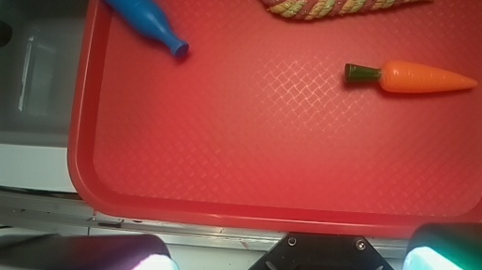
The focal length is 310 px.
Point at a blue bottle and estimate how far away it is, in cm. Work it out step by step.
Position in the image: (138, 11)
Opposite edges: (131, 27), (155, 2)
Apparent size = √((155 − 131)² + (27 − 2)²) = 35 px
True size ≈ 3.3 cm
Depth = focal length × true size / apparent size = 310 × 3.3 / 35 = 29.2 cm
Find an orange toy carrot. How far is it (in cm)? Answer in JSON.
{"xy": [417, 78], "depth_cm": 28.5}
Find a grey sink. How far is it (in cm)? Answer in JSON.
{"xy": [35, 61], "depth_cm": 32.4}
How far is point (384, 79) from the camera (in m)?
0.29
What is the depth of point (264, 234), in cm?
29.0
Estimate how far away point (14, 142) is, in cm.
31.2
